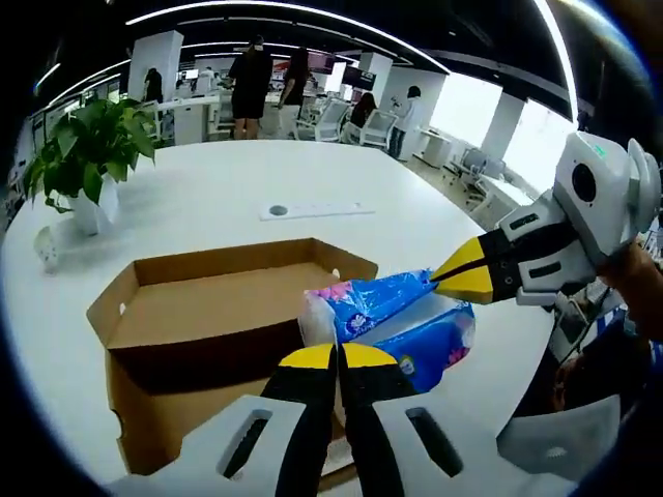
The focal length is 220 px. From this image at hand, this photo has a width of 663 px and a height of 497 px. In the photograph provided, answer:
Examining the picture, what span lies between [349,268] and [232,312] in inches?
5.82

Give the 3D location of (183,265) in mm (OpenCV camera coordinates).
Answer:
(-221, 28, 255)

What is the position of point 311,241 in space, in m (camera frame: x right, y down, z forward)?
(-0.044, -0.007, 0.351)

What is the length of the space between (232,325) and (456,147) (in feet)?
17.75

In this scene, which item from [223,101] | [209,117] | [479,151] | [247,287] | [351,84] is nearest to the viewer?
[247,287]

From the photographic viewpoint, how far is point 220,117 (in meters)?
2.23

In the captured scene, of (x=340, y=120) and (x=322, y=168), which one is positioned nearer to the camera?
(x=322, y=168)

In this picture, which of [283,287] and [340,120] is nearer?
[283,287]

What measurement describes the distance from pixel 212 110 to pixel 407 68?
5.70m

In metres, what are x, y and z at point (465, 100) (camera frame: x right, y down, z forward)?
(3.022, -3.460, 3.710)

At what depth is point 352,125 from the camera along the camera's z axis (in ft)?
9.07

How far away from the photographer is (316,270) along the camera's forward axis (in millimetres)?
318

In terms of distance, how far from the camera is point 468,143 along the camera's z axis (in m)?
3.93

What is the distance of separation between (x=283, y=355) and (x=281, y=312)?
62 mm

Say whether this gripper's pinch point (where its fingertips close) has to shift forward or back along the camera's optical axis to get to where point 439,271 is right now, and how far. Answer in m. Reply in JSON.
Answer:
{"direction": "forward", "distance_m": 0.027}

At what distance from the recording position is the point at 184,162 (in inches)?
22.45

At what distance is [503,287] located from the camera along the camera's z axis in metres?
0.11

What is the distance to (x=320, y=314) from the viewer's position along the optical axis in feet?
0.42

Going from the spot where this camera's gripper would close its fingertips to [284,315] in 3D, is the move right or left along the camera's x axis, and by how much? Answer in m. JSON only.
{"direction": "left", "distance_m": 0.050}

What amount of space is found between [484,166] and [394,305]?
4286 millimetres

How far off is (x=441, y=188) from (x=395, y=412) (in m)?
3.83

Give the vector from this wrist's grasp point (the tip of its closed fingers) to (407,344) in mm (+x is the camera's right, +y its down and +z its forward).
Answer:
(47, 13, 2)

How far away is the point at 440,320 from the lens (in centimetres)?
13.4

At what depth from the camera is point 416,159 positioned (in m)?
4.43

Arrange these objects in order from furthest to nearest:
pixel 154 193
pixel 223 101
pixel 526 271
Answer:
1. pixel 223 101
2. pixel 154 193
3. pixel 526 271

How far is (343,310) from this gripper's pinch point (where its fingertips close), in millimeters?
15
